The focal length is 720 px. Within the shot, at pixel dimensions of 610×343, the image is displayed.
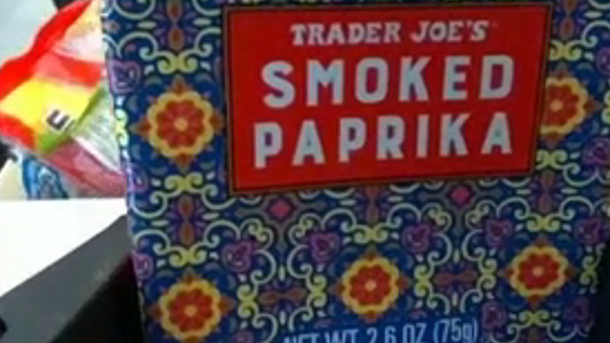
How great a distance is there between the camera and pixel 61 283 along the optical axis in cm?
8.1

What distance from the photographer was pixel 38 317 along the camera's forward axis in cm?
7.3

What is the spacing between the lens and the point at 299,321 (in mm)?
86

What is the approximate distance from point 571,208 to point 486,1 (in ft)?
0.093

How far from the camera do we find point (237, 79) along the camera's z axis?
0.074 meters

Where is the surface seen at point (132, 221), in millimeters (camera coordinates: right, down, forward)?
(-19, 5, 80)

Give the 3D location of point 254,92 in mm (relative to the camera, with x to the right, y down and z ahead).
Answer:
(-5, -8, 75)

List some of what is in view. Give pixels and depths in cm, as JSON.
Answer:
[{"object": "paprika tin", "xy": [377, 110], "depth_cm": 7.8}]

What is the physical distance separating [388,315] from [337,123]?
0.083ft

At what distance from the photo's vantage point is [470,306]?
90 mm

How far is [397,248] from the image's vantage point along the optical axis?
0.085 m

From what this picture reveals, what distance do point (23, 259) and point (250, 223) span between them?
1.196 feet

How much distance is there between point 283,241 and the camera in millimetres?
82

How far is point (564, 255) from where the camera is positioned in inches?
3.54

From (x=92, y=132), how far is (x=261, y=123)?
259mm
